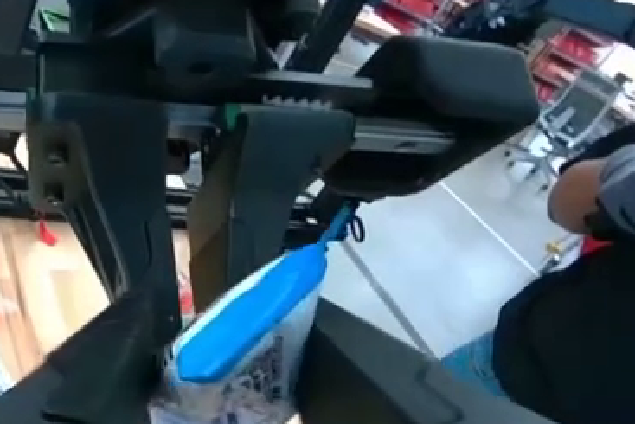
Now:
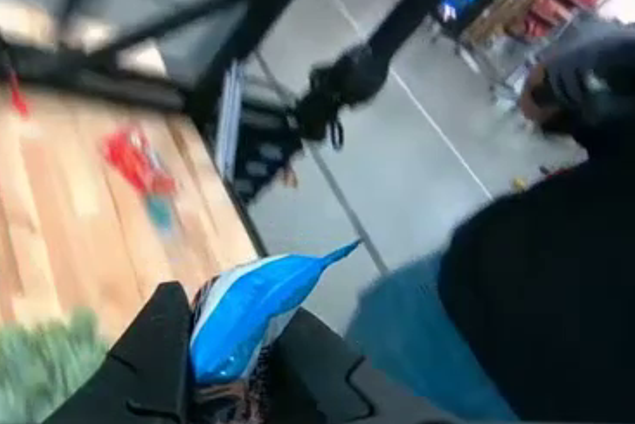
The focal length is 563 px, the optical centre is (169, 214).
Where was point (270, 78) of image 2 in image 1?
hidden
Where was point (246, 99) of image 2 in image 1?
hidden
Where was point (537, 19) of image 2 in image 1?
[541, 82]
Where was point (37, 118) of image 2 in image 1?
[65, 248]
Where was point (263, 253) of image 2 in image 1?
hidden
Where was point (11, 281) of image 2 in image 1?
hidden
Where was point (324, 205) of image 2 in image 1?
[355, 288]
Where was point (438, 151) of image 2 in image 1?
[464, 221]
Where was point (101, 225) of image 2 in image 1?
hidden
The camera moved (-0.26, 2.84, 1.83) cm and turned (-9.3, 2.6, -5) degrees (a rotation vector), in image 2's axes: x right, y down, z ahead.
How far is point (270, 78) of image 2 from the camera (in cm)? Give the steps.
Same point in image 1: hidden, so can't triangulate
Depth: about 330.3 cm
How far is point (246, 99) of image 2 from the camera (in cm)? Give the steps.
Same point in image 1: hidden, so can't triangulate
Depth: about 88.3 cm
